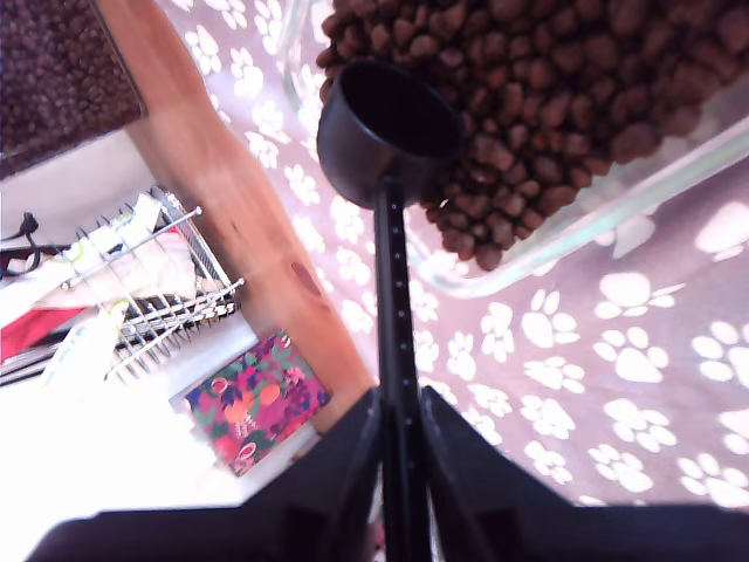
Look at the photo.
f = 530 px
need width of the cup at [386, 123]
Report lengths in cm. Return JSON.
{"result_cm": 4.1}
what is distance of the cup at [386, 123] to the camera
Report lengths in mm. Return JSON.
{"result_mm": 175}
